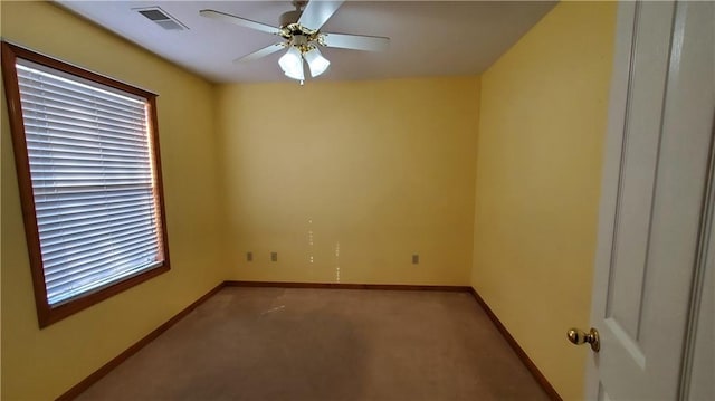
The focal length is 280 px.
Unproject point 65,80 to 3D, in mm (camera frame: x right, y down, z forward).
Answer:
(-1804, -738, 1725)

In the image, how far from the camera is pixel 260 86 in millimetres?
3166

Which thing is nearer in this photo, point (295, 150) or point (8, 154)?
point (8, 154)

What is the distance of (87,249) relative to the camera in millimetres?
1884

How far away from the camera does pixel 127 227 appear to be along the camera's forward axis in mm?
2219

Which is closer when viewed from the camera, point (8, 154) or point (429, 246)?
point (8, 154)

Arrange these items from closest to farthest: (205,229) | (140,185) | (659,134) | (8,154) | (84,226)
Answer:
(659,134) < (8,154) < (84,226) < (140,185) < (205,229)

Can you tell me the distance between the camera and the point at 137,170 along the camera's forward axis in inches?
90.5

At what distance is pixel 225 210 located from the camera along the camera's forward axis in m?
3.38

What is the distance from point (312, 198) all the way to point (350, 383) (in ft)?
6.39

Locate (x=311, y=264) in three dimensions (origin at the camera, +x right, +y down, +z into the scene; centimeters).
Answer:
(-56, 77, 339)

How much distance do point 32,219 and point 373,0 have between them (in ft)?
7.45

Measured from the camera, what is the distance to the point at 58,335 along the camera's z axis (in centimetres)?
169

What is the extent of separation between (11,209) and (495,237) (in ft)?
10.9

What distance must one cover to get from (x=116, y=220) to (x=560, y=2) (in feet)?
10.9

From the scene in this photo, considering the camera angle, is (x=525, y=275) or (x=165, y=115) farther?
(x=165, y=115)

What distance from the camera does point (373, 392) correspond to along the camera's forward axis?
1.80 meters

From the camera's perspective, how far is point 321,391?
1.82 metres

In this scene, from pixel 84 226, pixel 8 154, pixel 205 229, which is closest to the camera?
pixel 8 154

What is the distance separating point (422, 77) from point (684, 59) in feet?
9.05

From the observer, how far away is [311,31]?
1.58 m

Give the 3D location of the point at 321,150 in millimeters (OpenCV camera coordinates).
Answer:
(-416, -576, 3203)

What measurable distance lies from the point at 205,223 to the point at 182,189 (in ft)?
1.63
